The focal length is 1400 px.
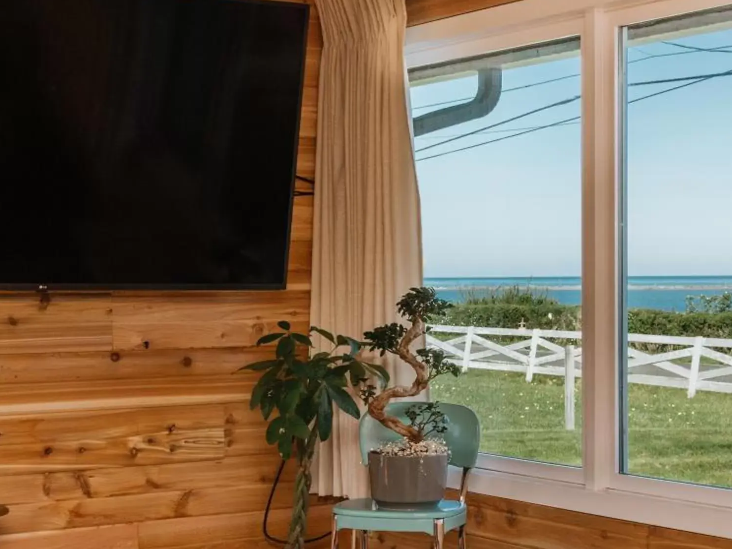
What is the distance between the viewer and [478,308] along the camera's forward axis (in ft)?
15.2

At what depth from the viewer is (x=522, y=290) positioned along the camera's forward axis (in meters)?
4.43

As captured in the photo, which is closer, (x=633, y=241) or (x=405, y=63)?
(x=633, y=241)

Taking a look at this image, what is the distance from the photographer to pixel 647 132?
3.94 meters

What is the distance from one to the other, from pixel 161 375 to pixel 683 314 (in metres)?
1.84

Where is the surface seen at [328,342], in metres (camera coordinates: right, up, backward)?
(-0.13, -0.23, -4.85)

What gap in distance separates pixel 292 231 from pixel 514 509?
1308 millimetres

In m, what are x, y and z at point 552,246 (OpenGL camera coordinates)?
(0.58, 0.09, -4.31)

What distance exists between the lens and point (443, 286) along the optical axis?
4.78 meters

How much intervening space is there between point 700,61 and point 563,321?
923 mm

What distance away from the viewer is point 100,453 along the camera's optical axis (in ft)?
15.2

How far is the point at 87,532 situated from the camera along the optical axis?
461cm

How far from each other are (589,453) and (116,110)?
1.75m

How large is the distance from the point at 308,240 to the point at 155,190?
71 centimetres

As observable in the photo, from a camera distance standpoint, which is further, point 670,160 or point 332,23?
point 332,23

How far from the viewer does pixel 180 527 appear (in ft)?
15.6

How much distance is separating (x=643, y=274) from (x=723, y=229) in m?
0.31

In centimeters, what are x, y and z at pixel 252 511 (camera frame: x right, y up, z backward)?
(-39, -82, -489)

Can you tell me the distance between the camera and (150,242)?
4.52 metres

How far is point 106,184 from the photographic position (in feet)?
14.5
